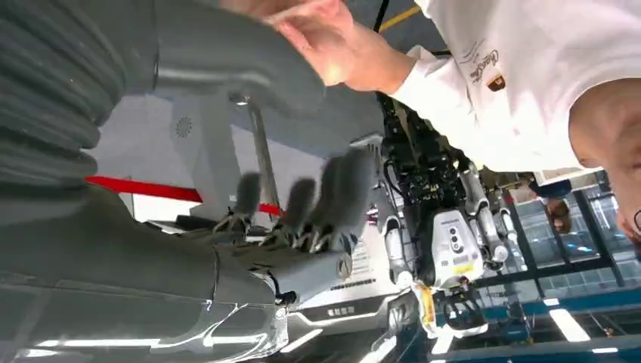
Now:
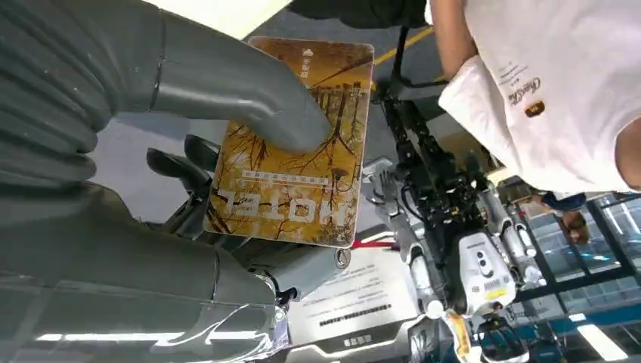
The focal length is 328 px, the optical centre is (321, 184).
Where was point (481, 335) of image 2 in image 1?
[447, 307]
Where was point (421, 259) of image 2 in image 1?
[396, 231]
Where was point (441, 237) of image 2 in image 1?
[418, 213]
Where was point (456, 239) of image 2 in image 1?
[431, 215]
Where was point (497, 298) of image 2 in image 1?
[464, 273]
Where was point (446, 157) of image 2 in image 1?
[431, 135]
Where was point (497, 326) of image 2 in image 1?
[462, 299]
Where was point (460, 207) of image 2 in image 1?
[440, 185]
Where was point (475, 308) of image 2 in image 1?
[442, 281]
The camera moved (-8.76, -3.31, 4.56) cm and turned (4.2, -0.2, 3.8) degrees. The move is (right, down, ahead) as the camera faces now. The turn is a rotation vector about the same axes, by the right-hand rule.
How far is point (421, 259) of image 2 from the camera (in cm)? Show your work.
Same point in image 1: (396, 231)
Lens distortion: small
With the camera's turn undone = (396, 231) rotated by (-4.2, 0.2, -3.8) degrees = (402, 251)
Parallax in x = 402 - 421 = -19 px
Pixels from centre = 402 - 321 = 81 px
Depth = (focal length * move right - pixels from centre * move ahead) / parallax = (328 * (-8.76) - 81 * 4.56) / (-19) = (-2873.28 - 369.36) / (-19) = -3242.64 / (-19) = 170.7 cm
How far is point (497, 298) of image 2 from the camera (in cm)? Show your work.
Same point in image 1: (464, 273)
Lens distortion: small
With the camera's turn undone = (464, 273) rotated by (-4.2, 0.2, -3.8) degrees = (475, 289)
Parallax in x = 475 - 497 = -22 px
Pixels from centre = 475 - 321 = 154 px
Depth = (focal length * move right - pixels from centre * move ahead) / parallax = (328 * (-8.76) - 154 * 4.56) / (-22) = (-2873.28 - 702.24) / (-22) = -3575.52 / (-22) = 162.5 cm
